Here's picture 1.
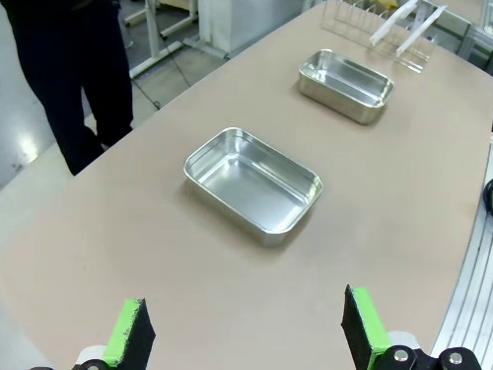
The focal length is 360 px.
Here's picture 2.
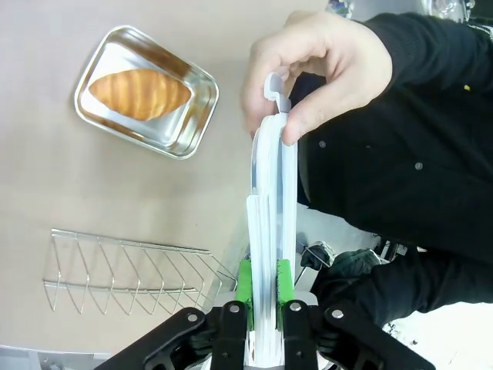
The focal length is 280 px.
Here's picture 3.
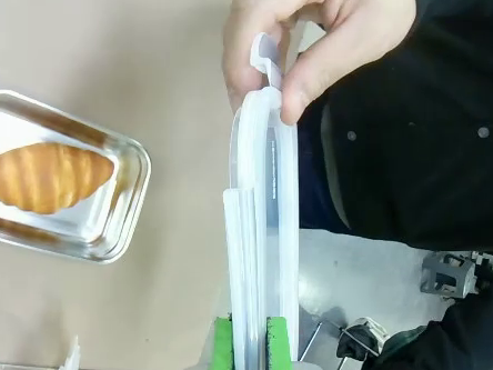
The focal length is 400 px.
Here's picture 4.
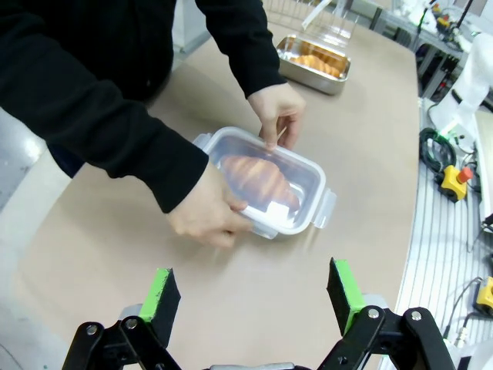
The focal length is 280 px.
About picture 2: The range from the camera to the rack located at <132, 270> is 16 in.
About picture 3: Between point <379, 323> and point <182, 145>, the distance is 89 in.
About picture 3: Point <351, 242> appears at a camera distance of 82 in.
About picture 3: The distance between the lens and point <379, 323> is 91 in.
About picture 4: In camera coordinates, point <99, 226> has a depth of 16 in.
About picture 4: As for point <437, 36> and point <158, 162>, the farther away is point <437, 36>.
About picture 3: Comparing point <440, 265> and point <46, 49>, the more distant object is point <440, 265>.
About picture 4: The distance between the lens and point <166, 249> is 16 in.
